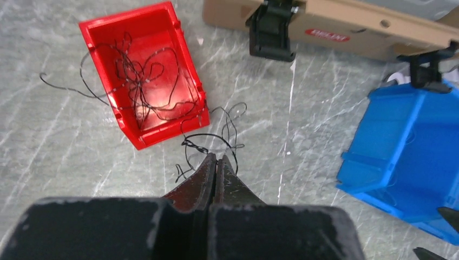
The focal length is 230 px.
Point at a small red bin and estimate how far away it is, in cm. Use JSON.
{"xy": [142, 31], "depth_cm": 34.8}
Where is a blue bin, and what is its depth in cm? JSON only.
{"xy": [399, 173], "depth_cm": 49.3}
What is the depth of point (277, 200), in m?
0.449
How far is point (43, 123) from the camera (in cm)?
35.3
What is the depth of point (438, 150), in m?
0.444
